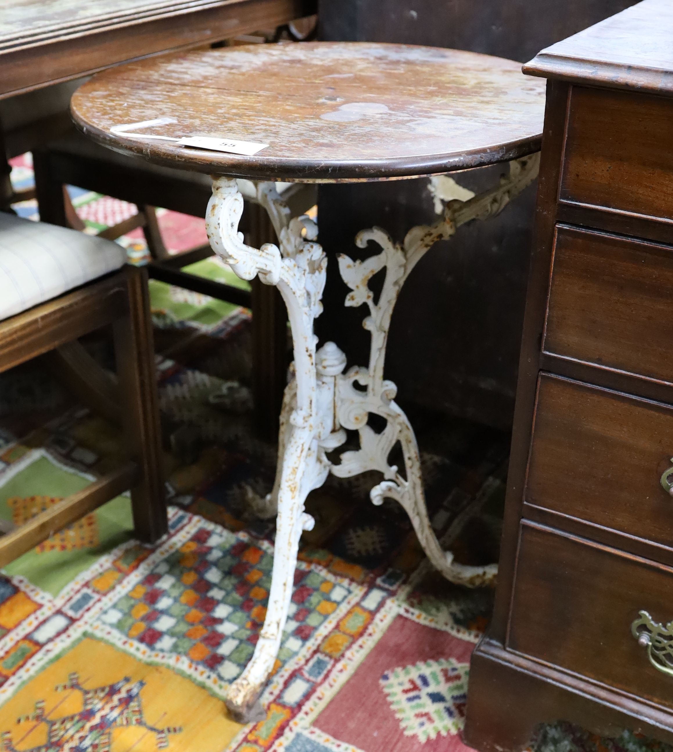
**Roughly how far is the point at (327, 154) from the chair leg @ (141, 408) in the actual scene?**
0.63 meters

**Roughly how far is the white cast iron table base @ (337, 389) from the white paper auction tag @ (222, 145) in the actual scene?**
0.46 meters

**Roughly how far is the point at (405, 559) from the point at (657, 395) in the actual scene?**
0.65 meters

**From where this photo was taken, how far away is the white paper auction tag @ (222, 145)?**
1.29 meters

**The chair leg @ (141, 408) farther than the point at (327, 154) by?**
0.51 meters

